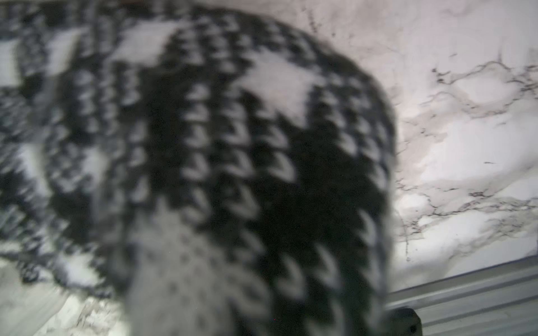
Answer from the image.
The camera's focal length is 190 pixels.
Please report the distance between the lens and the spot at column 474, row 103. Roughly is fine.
0.17m.
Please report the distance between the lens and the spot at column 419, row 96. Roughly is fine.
0.16m.
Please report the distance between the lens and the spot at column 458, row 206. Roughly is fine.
0.19m.
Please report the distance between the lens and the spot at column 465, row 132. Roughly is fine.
0.17m.
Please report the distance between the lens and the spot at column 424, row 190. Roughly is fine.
0.19m.
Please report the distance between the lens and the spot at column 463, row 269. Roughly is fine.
0.21m.
